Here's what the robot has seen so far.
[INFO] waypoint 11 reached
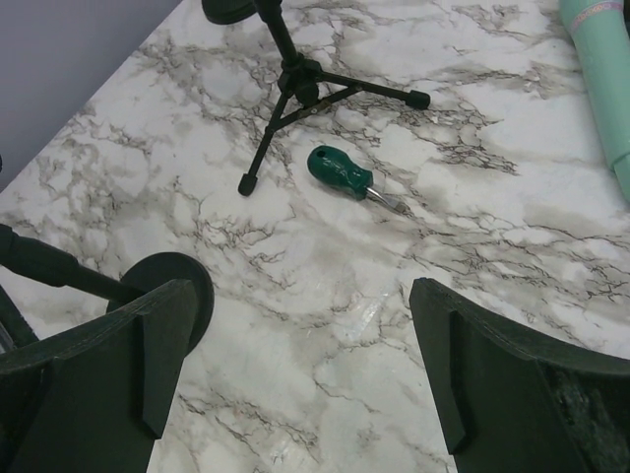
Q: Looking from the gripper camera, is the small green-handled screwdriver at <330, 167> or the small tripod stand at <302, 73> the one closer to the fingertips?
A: small green-handled screwdriver
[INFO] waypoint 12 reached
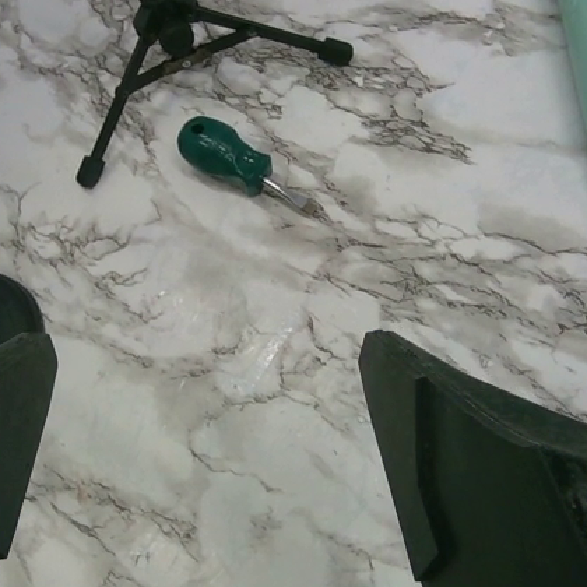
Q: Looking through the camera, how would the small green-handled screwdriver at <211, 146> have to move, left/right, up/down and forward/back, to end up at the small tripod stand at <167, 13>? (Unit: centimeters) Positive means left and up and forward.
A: (+2.8, +8.2, +0.3)
